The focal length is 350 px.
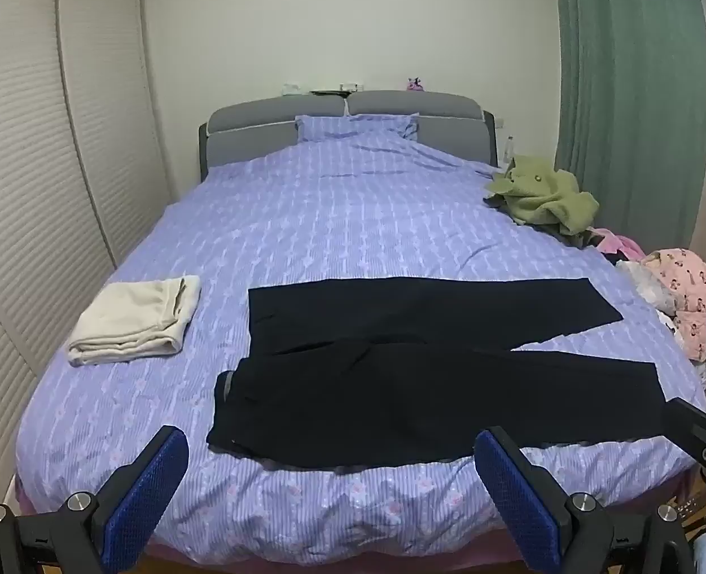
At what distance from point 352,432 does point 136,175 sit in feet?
7.159

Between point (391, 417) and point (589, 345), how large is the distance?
0.501 metres

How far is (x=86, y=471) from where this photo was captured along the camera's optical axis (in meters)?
0.430

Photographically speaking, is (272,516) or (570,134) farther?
(570,134)

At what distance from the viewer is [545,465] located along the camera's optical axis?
0.447 m

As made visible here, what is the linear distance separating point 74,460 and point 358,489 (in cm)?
54.3

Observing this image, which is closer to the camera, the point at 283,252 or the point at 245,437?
the point at 245,437

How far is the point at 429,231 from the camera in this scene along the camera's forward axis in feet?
3.470

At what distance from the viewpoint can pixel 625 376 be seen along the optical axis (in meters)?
0.569

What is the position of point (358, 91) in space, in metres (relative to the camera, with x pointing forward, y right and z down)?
(2.012, 0.051, -1.279)

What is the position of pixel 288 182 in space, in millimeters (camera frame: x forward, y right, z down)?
(1537, -291, -489)

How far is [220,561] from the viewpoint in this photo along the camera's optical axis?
409 millimetres

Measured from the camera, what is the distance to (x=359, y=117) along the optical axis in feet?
6.248

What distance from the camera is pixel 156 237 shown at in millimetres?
1146

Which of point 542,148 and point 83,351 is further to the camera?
point 542,148

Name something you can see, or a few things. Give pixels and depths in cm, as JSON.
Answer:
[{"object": "folded cream garment", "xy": [135, 314], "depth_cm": 69.4}, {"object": "bed", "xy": [335, 218], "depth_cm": 114.5}, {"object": "green garment", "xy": [544, 195], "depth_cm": 112.9}]

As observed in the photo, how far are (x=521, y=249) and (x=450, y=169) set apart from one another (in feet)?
2.807

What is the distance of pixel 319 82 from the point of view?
2038mm
